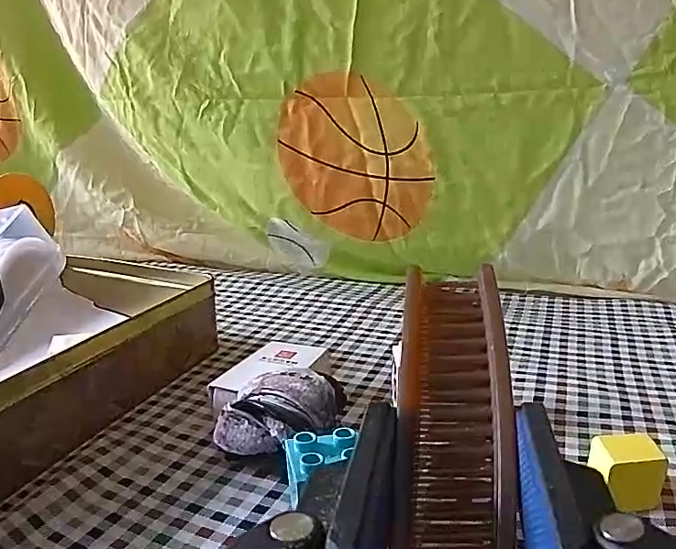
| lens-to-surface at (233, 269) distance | 61 cm |
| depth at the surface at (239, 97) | 53 cm |
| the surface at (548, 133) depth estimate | 47 cm |
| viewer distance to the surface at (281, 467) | 26 cm |
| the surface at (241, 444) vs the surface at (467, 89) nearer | the surface at (241, 444) |
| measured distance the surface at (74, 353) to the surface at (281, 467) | 12 cm |
